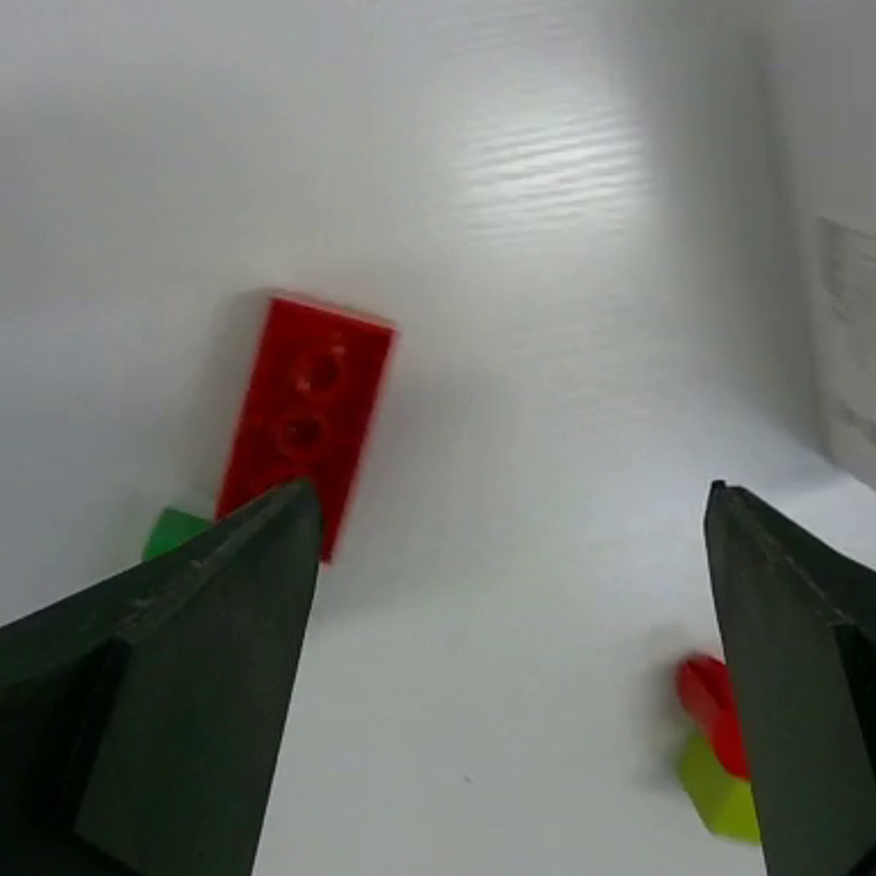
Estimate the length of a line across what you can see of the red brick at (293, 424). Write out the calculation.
Physical span ~ 3.2 cm
Edge pixels: (239, 410), (364, 444)
Apparent span = sqrt((364 - 239)**2 + (444 - 410)**2) = 130 px
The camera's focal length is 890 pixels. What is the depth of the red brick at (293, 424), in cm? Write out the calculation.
Distance from the camera = focal length * physical span / apparent span = 890 * 3.2 / 130 = 21.9 cm
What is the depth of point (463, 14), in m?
0.23
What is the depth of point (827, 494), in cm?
28.4
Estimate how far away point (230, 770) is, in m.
0.11
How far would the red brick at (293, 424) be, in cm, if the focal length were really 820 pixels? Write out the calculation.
Distance from the camera = focal length * physical span / apparent span = 820 * 3.2 / 130 = 20.2 cm
